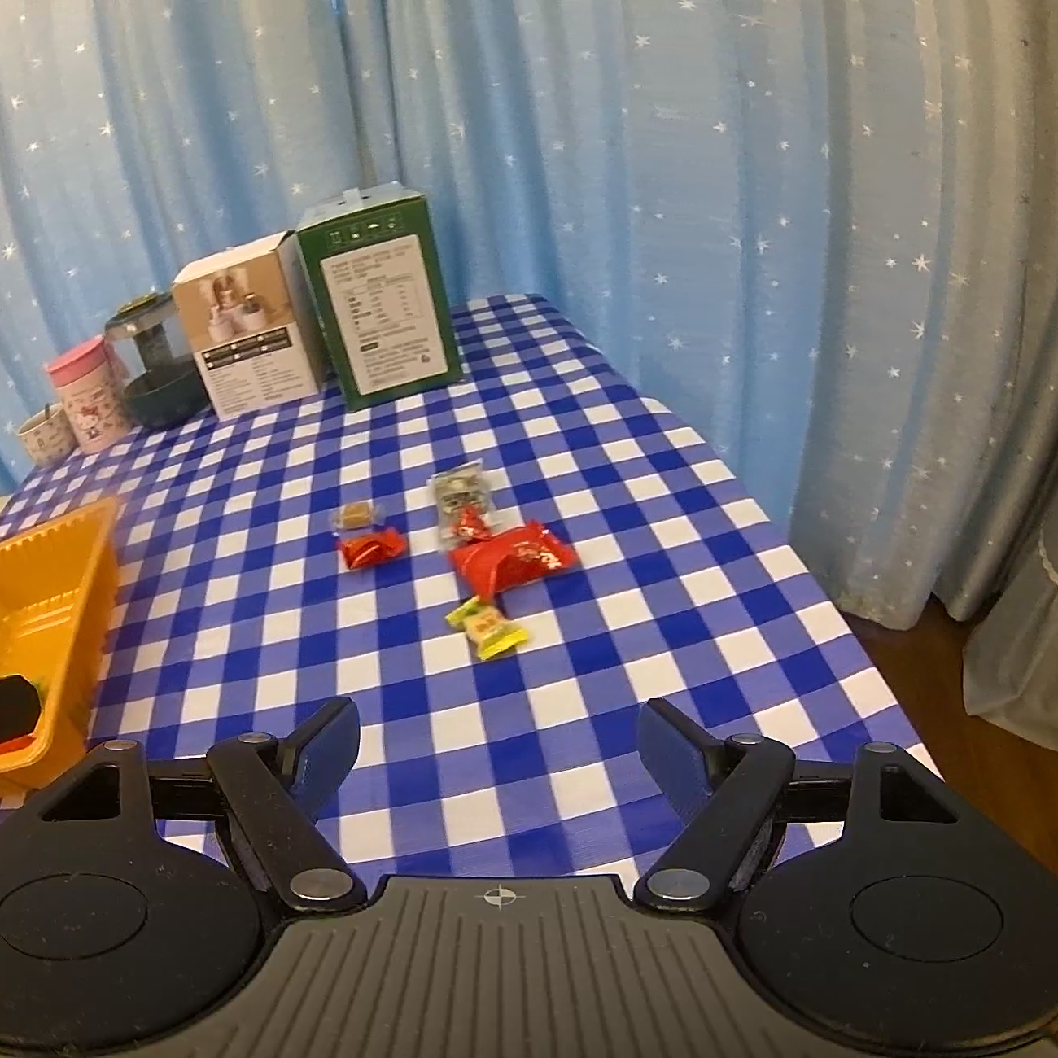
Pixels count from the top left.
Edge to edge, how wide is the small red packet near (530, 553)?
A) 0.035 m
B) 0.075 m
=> A)
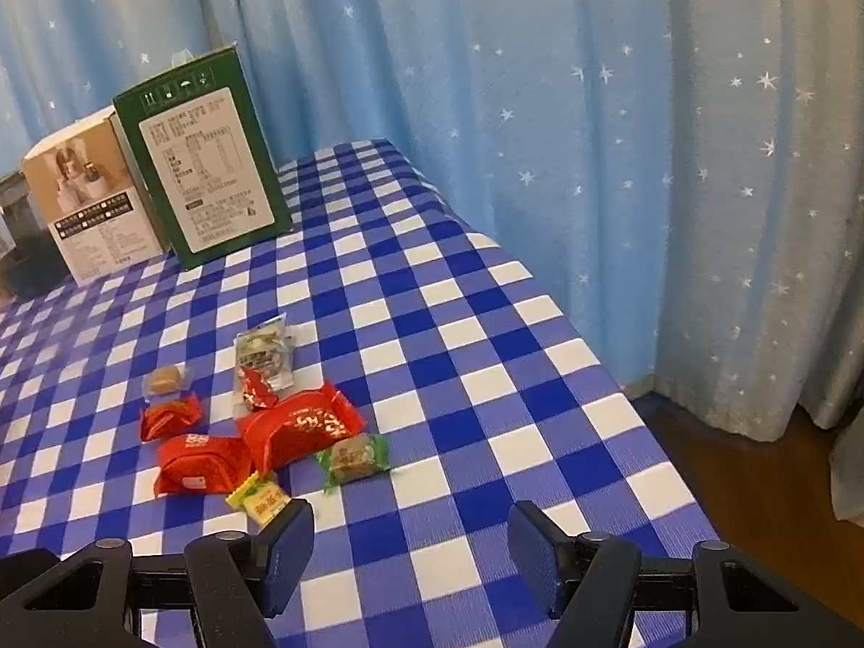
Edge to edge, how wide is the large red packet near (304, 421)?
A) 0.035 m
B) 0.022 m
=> A)
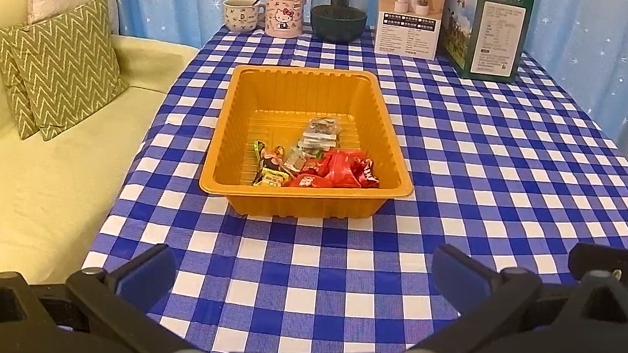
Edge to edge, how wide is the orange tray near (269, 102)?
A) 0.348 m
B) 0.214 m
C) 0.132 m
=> B)
